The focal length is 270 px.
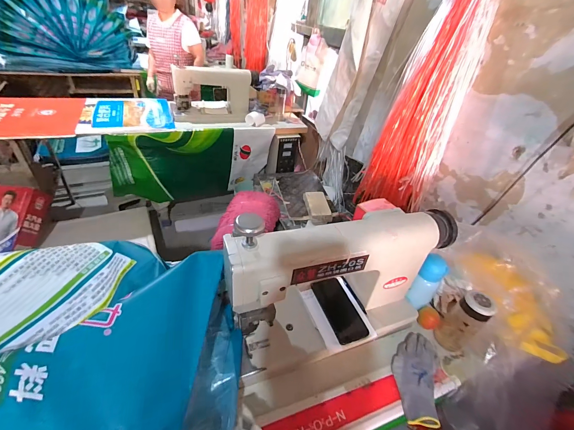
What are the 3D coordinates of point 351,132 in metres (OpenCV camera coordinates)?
(0.354, -0.453, 1.505)

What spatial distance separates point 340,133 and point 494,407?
129.4cm

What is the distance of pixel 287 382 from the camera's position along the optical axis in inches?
21.89

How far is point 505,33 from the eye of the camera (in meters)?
0.832

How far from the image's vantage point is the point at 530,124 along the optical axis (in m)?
0.795

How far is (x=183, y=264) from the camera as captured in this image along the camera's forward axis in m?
0.508

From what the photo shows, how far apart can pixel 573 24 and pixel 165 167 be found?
1758 mm

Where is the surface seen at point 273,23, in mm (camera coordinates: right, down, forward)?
(-105, -1542, 2205)

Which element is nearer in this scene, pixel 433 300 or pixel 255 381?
pixel 255 381

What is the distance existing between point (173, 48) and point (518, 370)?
7.828 ft

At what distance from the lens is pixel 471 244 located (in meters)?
0.764

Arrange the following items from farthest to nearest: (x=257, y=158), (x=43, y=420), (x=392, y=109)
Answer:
1. (x=257, y=158)
2. (x=392, y=109)
3. (x=43, y=420)

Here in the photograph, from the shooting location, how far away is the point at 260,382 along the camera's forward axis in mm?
563

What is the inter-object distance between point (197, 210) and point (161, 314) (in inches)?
72.93

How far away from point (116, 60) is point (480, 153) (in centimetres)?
261.9

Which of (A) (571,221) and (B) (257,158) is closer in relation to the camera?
(A) (571,221)

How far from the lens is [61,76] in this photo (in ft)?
6.986

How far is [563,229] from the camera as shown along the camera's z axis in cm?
73.7

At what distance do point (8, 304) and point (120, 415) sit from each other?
419mm

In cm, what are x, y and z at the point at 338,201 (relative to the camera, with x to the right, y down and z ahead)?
(31.0, -8.1, 164.3)

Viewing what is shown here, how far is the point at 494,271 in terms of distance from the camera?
709 millimetres

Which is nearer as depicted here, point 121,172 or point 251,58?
point 121,172

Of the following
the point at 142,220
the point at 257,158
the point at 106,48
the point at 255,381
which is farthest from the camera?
the point at 106,48
